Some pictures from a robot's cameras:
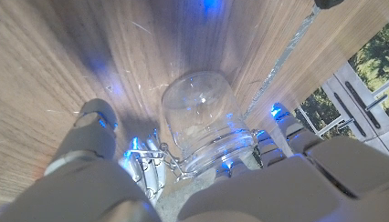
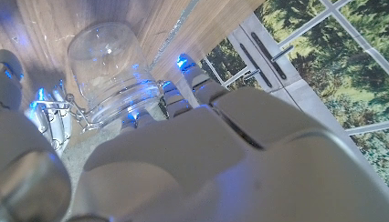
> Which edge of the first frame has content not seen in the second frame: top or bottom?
top
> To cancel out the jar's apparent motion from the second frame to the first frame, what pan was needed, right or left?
right
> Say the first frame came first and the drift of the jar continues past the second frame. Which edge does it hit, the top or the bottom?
the top
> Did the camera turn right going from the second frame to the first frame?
no
